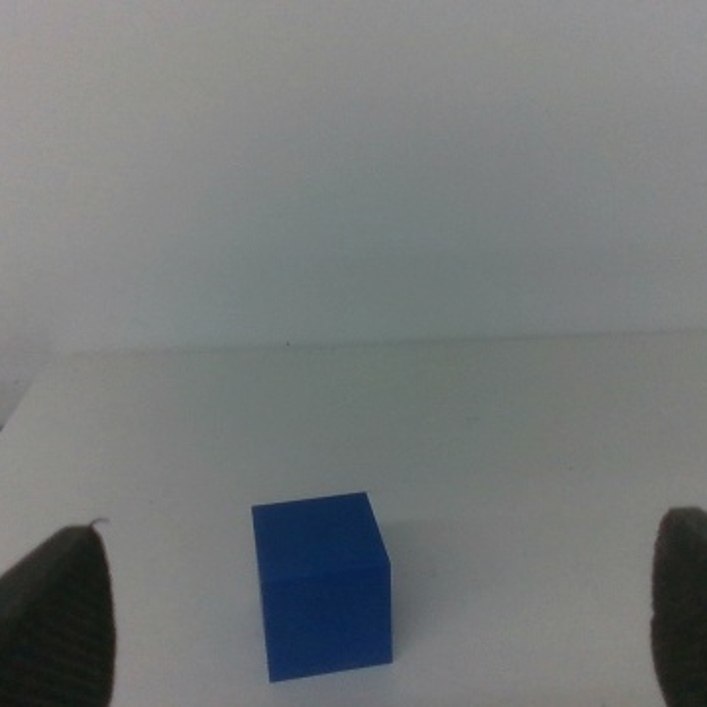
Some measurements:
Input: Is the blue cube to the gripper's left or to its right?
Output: I'm going with left.
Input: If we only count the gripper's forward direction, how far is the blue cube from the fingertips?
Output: That'd be 0.200 m.
